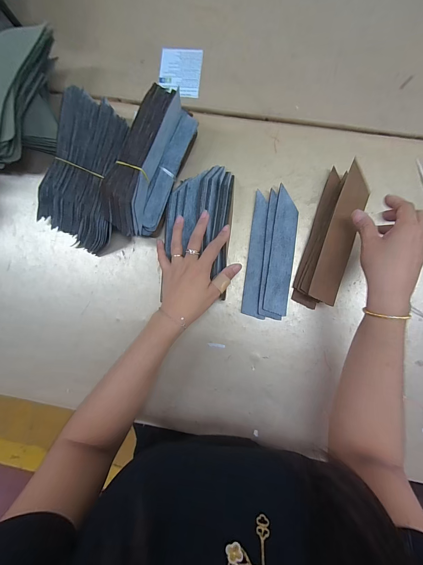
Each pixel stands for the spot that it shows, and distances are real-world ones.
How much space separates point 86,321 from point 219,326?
22.4 cm

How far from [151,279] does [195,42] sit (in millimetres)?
410

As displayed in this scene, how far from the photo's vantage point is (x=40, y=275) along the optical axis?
0.442 meters

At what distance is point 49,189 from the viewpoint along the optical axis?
39.2 cm

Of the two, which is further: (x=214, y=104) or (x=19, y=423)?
(x=19, y=423)

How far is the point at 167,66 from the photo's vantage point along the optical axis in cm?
44.0

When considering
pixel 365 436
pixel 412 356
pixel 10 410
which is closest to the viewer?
pixel 365 436

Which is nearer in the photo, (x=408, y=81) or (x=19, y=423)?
(x=408, y=81)

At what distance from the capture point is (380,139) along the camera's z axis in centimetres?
41.2

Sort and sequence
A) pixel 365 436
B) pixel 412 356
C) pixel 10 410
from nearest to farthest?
1. pixel 365 436
2. pixel 412 356
3. pixel 10 410

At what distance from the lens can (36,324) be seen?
439mm

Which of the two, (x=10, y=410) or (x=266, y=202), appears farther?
(x=10, y=410)

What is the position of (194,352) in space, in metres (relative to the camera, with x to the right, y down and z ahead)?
(-0.027, 0.113, 0.420)

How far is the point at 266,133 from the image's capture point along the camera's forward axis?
0.428 meters

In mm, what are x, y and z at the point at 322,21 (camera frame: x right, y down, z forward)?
(180, -422, 419)

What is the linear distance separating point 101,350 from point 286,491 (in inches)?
12.91

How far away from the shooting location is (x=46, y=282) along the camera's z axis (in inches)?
17.36

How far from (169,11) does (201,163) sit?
27.2 centimetres

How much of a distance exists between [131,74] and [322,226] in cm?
41.9

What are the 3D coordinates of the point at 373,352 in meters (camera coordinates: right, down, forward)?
(0.193, 0.083, 0.308)

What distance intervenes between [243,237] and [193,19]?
0.382 m

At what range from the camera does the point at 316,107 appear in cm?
41.7

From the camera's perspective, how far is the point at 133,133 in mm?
367
